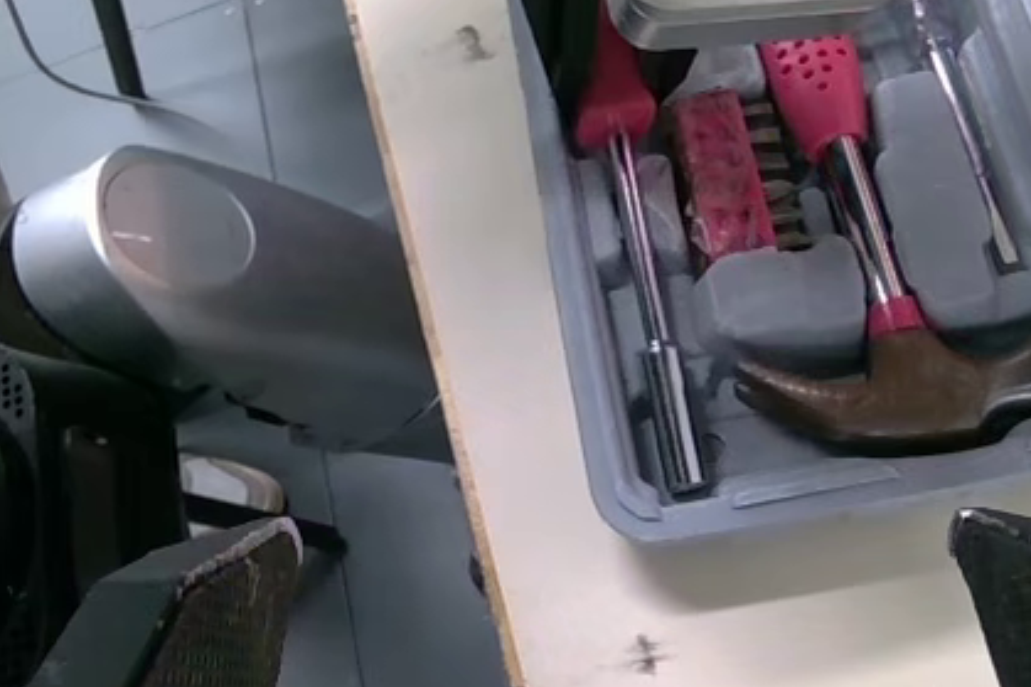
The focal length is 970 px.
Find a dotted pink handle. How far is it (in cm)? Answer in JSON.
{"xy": [815, 75], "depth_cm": 23.3}
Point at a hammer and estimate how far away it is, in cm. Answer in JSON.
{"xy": [923, 395], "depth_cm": 20.4}
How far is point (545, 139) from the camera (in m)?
0.246
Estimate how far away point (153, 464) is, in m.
0.326
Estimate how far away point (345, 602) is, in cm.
102.3
